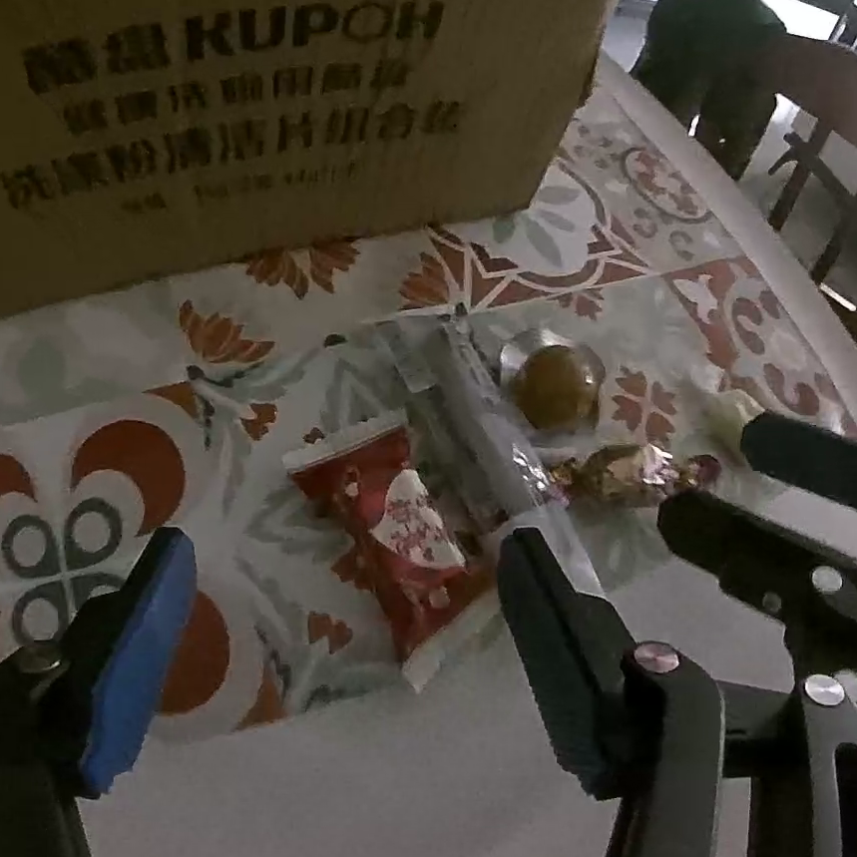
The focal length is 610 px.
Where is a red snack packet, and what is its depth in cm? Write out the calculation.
Pixel: (361, 477)
Edge pixels: (339, 431), (460, 643)
Size in pixels = √((460 − 339)² + (643 − 431)²) = 244 px
True size ≈ 6.2 cm
Distance = focal length × true size / size in pixels = 610 × 6.2 / 244 = 15.5 cm
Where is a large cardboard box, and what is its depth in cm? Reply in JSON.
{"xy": [79, 40], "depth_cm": 11.2}
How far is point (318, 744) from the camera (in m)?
0.13
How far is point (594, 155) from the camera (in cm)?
25.7
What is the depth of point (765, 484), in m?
0.17
